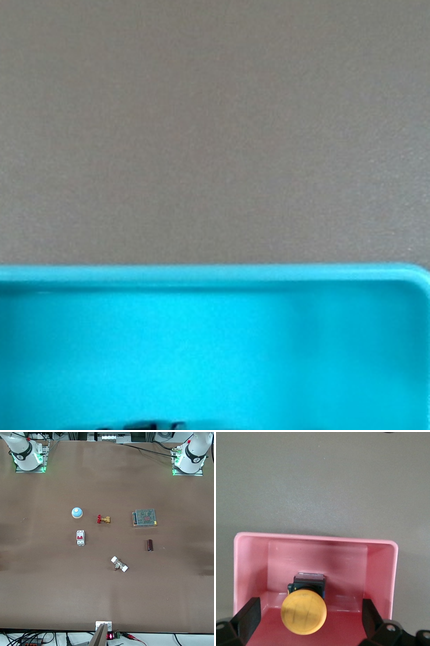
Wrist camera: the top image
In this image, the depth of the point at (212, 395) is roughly 17.8 cm.
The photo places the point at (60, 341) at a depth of 17.9 cm.
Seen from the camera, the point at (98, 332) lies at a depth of 17.9 cm.
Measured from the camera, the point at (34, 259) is 18.1 cm away.
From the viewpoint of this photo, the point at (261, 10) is 18.9 cm away.
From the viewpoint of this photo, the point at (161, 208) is 18.3 cm away.
